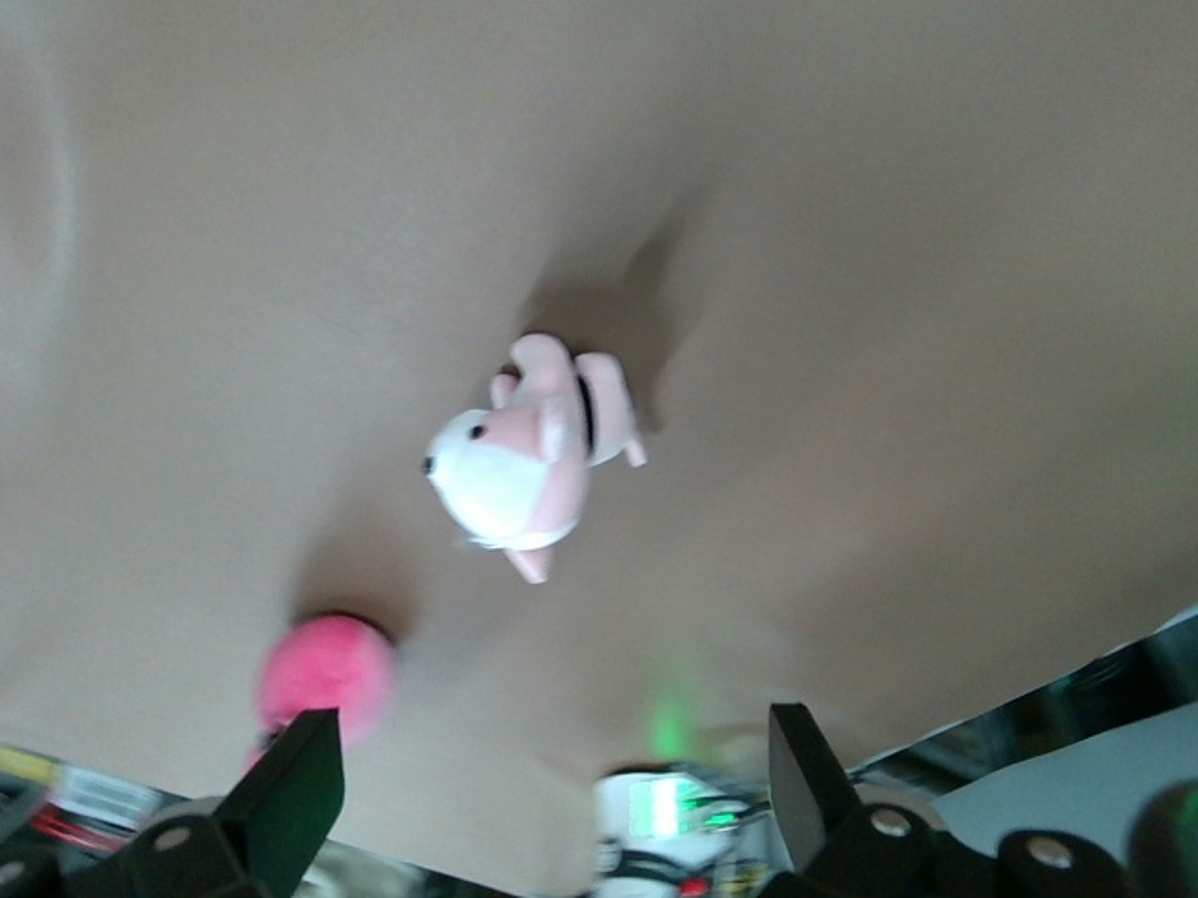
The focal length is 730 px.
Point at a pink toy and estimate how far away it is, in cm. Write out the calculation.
Pixel: (328, 674)
Edge pixels: (261, 667), (392, 686)
Size in the image = √((392 − 261)² + (686 − 667)²) = 132 px
Real size ≈ 15.2 cm
Depth = focal length × real size / size in the image = 730 × 15.2 / 132 = 84.1 cm
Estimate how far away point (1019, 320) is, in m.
0.538
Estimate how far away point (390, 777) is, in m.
1.188
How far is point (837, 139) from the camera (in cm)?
46.6
